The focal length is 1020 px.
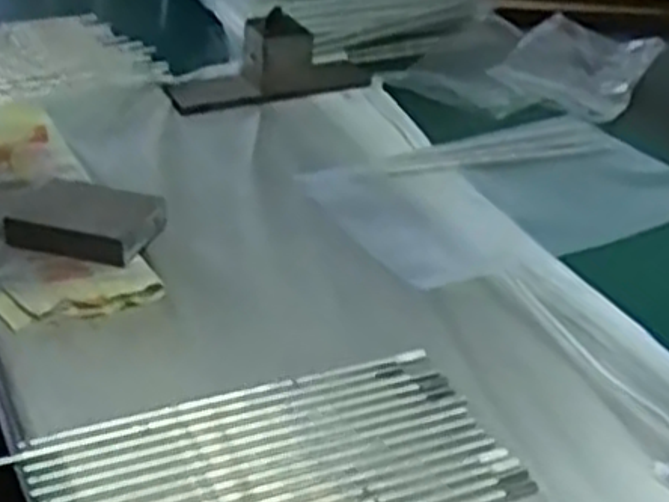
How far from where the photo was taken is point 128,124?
0.94m

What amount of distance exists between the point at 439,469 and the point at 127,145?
1.464 ft

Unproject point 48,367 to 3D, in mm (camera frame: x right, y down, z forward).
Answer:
(-186, 76, 657)

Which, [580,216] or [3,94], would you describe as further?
[3,94]

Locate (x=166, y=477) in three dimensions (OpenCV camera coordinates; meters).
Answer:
(-0.090, 0.121, 0.543)

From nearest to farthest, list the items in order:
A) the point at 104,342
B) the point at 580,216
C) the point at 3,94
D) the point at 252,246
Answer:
the point at 104,342 < the point at 252,246 < the point at 580,216 < the point at 3,94

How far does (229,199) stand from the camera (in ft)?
2.68

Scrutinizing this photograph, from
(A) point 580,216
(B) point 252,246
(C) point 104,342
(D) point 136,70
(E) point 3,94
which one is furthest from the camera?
(D) point 136,70

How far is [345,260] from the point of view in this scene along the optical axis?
765 millimetres

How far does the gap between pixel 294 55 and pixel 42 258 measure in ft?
1.24

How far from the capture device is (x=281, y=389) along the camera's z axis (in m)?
0.62

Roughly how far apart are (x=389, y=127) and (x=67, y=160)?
0.32 meters

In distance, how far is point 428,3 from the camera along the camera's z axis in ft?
3.75

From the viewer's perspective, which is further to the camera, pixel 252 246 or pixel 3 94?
pixel 3 94

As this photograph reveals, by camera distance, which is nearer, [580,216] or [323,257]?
[323,257]

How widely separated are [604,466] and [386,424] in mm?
130

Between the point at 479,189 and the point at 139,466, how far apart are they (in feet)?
1.47

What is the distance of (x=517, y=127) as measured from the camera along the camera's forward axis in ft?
3.30

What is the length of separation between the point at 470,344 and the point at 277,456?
181mm

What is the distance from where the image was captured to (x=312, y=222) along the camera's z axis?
0.81 meters

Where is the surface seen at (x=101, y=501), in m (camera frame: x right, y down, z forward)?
(-0.122, 0.131, 0.528)

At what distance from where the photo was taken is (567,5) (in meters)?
1.25

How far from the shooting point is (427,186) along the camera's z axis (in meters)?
0.90
